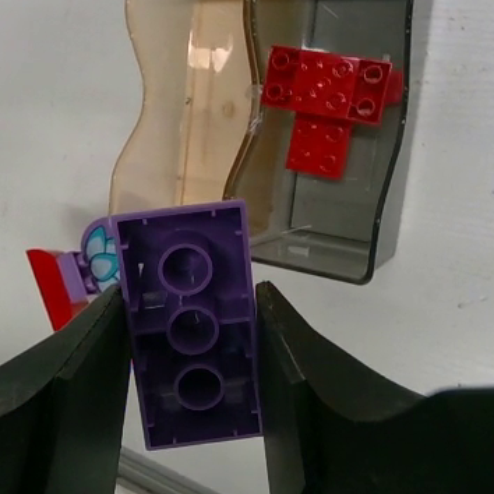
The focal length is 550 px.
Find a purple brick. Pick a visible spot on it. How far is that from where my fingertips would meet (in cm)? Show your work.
Where the fingertips would meet: at (195, 294), depth: about 14.9 cm
Purple brick: at (191, 360), depth: about 13.4 cm
Forward = object depth - fingertip depth = 13.4 - 14.9 = -1.5 cm
Right of the fingertips: about 0.0 cm
Down from the fingertips: about 1.4 cm
Distance = sqrt(forward^2 + right^2 + down^2) = sqrt((-1.5)^2 + 0.0^2 + 1.4^2) = 2.1 cm
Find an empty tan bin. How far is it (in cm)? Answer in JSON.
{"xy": [151, 94], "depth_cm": 34.0}
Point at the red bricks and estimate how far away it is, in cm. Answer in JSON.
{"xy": [327, 94], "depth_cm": 28.3}
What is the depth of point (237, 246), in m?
0.134
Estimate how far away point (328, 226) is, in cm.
33.0
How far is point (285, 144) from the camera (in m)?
0.335
